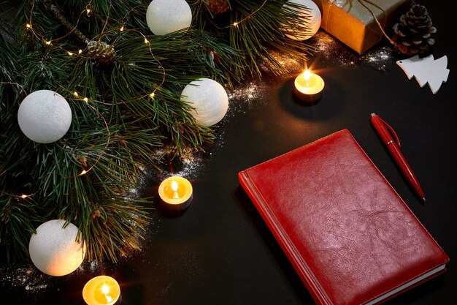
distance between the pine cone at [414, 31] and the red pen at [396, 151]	178 millimeters
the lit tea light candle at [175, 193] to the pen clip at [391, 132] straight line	294 millimeters
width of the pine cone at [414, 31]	59 millimeters
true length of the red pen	129 millimeters
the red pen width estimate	12 millimeters
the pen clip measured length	44 millimeters
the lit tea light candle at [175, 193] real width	41 millimeters
